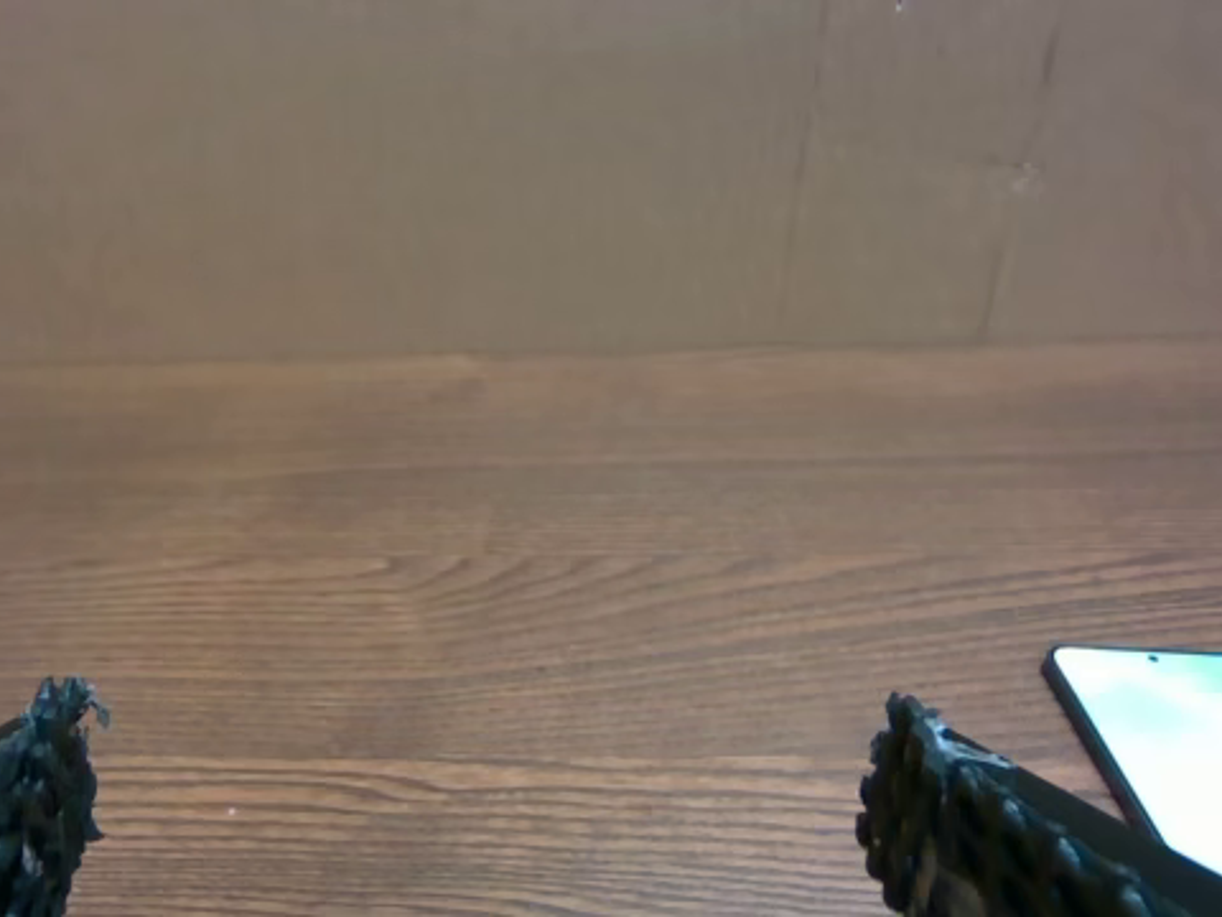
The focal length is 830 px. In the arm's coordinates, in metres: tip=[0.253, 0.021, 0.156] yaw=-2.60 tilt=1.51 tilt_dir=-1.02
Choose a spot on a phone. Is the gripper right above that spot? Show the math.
Phone: at (1187, 717)
Where the gripper would land: below the picture
Offset right in the picture ≈ 0.246 m
Offset up in the picture ≈ 0.145 m
Picture right, in the arm's axes = (cos(yaw), sin(yaw)) = (cos(-2.60), sin(-2.60)) = (-0.857, -0.516)
Picture up, in the arm's axes = (-sin(yaw), cos(yaw)) = (0.516, -0.857)
Move = offset right · picture right + offset up · picture up = 0.246 · (-0.857, -0.516) + 0.145 · (0.516, -0.857) = (-0.136, -0.251) m
Target = tip + move = (0.253, 0.021) + (-0.136, -0.251) = (0.117, -0.230) m
Length of the move = √((-0.136)² + (-0.251)²) = 0.285 m
Lined up (within 0.02 m)? 0.285 ≥ 0.02, so no
